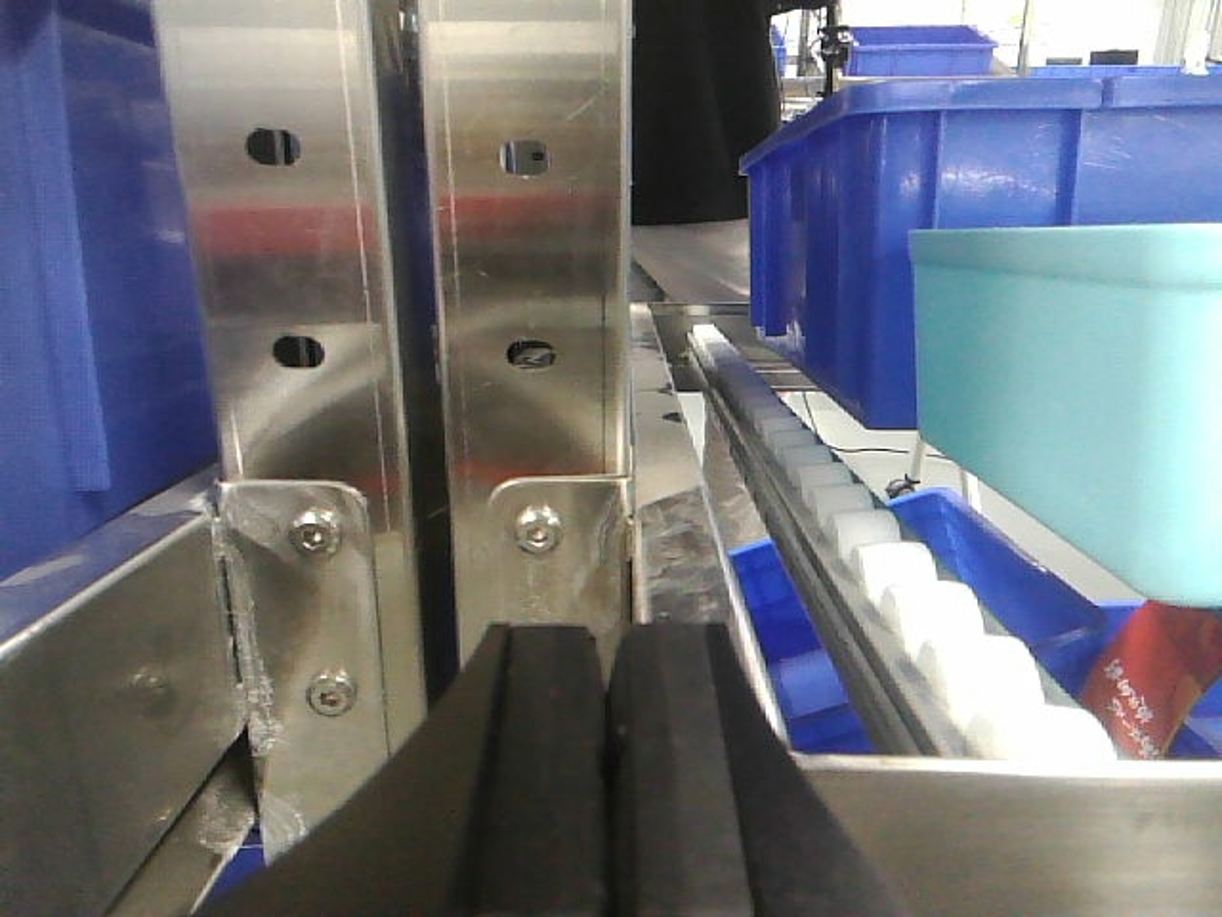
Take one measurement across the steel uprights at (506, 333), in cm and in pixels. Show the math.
Actual size ≈ 5.4 cm
Edges: (439, 334), (627, 333)
Apparent size = √((627 - 439)² + (334 - 333)²) = 188 px
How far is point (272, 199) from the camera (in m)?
0.235
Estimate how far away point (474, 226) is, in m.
0.239
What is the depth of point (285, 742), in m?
0.288
